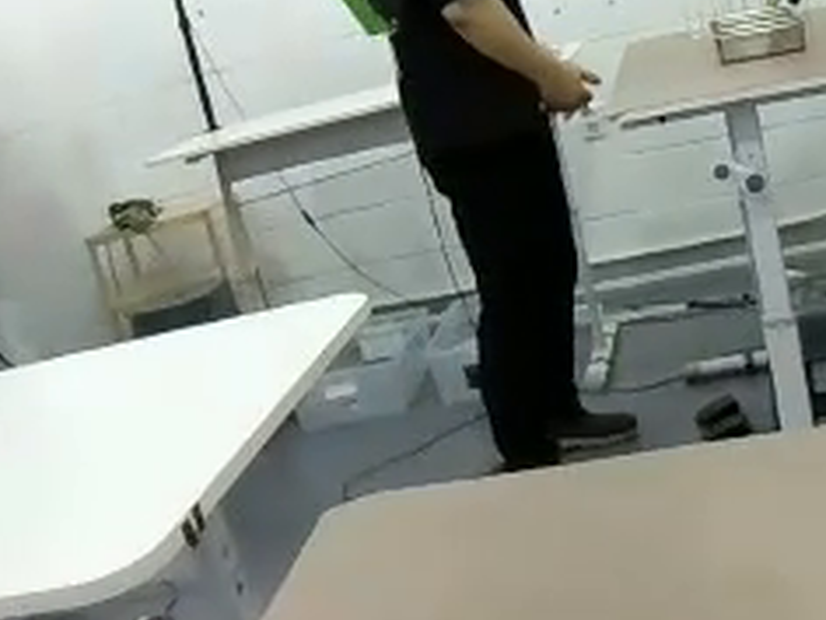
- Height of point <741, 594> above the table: 0.0 inches.
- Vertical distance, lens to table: 11.9 inches.
